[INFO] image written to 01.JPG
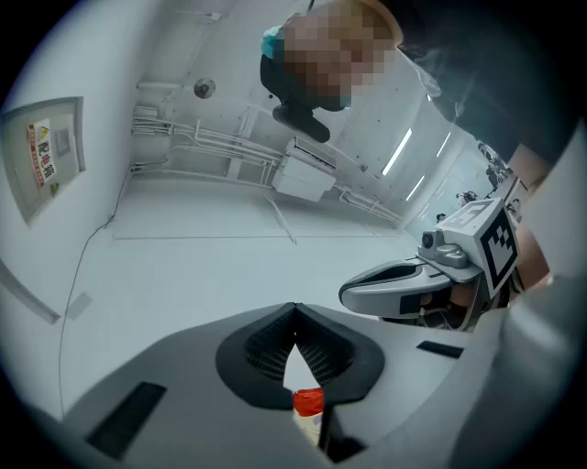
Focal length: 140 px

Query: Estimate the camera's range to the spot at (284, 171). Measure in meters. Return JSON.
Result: {"estimate_m": 1.72}
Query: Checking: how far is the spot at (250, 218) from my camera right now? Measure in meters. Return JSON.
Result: {"estimate_m": 1.46}
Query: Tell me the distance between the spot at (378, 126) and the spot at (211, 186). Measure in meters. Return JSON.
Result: {"estimate_m": 3.32}
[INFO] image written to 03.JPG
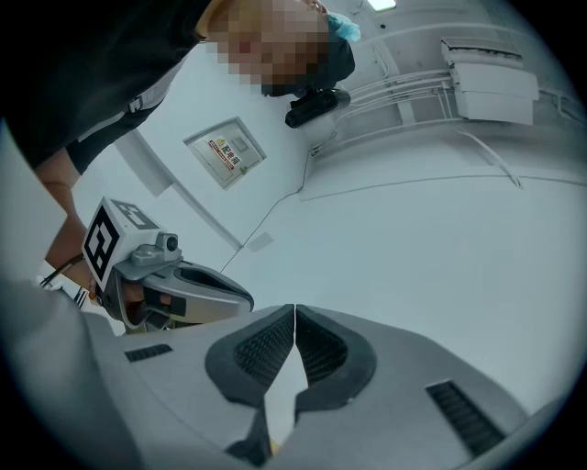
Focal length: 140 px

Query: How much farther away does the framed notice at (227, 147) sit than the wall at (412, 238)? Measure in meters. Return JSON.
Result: {"estimate_m": 0.43}
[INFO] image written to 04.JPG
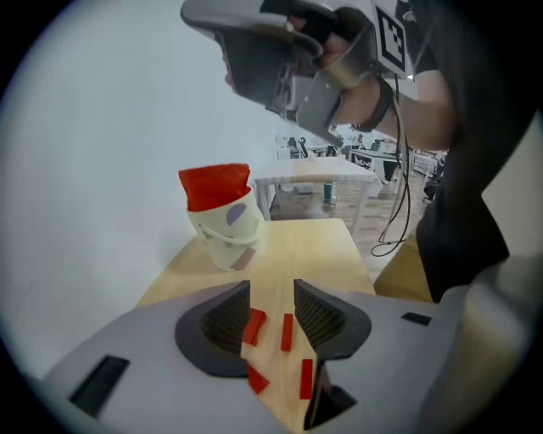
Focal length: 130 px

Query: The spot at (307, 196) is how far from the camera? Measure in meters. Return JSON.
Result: {"estimate_m": 2.53}
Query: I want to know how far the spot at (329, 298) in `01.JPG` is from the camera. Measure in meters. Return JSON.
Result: {"estimate_m": 1.12}
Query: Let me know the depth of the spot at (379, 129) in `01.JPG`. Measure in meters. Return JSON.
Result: {"estimate_m": 2.23}
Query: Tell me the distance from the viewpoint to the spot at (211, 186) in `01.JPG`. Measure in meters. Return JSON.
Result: {"estimate_m": 1.58}
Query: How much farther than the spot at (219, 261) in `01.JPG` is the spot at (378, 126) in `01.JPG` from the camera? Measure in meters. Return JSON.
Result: {"estimate_m": 1.23}
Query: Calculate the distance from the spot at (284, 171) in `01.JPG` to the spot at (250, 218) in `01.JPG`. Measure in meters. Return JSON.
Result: {"estimate_m": 0.79}
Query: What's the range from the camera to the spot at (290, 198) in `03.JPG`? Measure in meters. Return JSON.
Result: {"estimate_m": 1.24}
